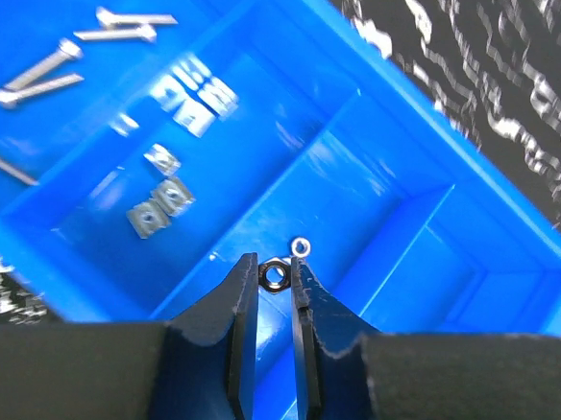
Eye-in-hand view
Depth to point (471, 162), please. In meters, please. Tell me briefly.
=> The estimated depth of point (471, 162) from the camera is 0.208 m.
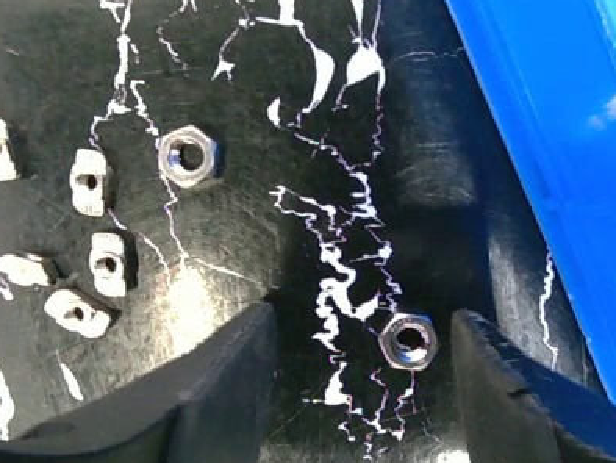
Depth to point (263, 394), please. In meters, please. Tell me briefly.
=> The estimated depth of point (263, 394) from the camera is 0.130 m.
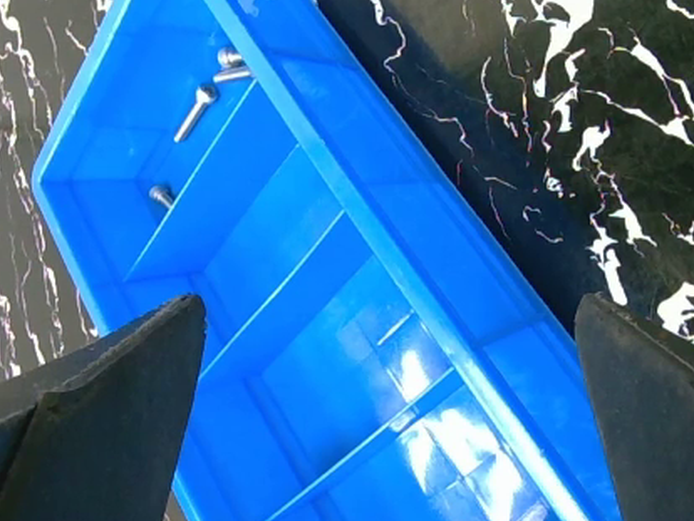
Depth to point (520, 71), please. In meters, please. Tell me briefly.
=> The estimated depth of point (520, 71) from the camera is 0.291 m.
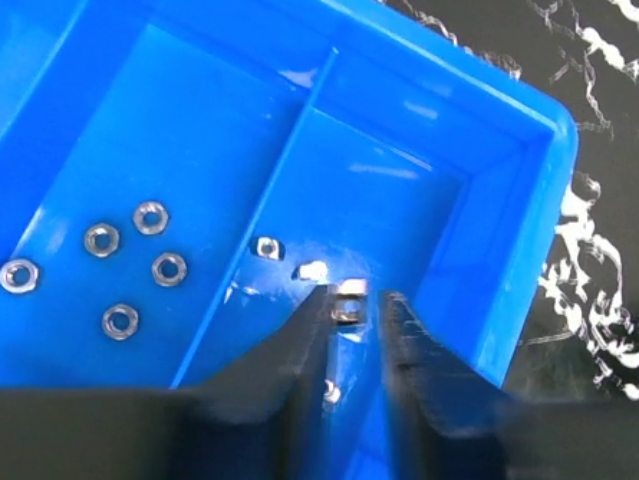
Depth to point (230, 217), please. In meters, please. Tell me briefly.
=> The estimated depth of point (230, 217) from the camera is 0.244 m.
